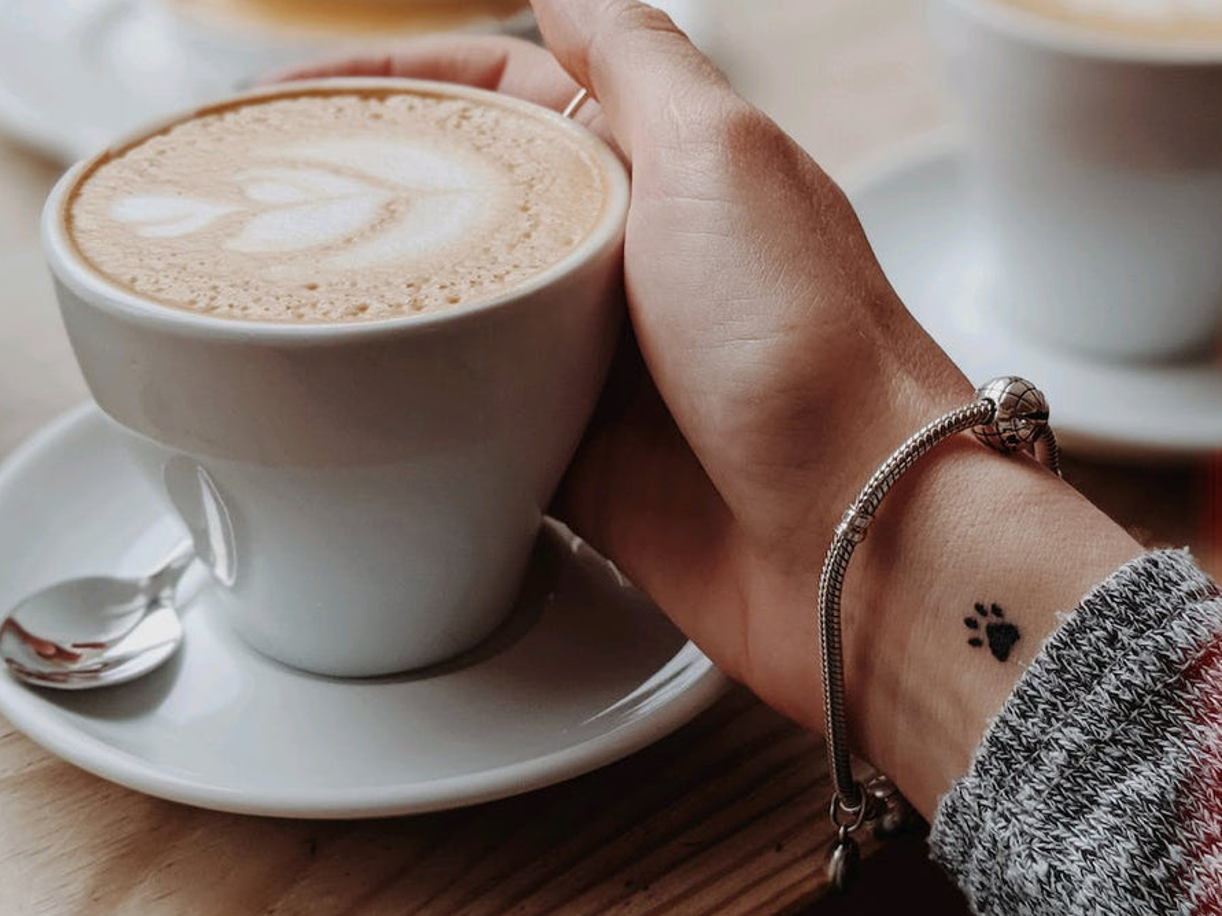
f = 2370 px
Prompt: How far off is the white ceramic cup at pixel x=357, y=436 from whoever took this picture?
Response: Approximately 0.412 meters

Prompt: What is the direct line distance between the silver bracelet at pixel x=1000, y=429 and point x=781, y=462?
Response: Approximately 0.040 meters

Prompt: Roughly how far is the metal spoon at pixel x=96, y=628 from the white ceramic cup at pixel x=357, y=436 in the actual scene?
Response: Approximately 0.077 meters

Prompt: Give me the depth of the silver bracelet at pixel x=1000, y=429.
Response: Approximately 0.432 meters

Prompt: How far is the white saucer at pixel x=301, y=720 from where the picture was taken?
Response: Approximately 0.442 meters

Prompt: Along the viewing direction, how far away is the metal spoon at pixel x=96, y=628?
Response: Approximately 0.452 meters

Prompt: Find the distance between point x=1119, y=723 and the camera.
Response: Approximately 0.396 meters

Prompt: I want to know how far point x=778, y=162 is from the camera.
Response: Approximately 0.448 meters

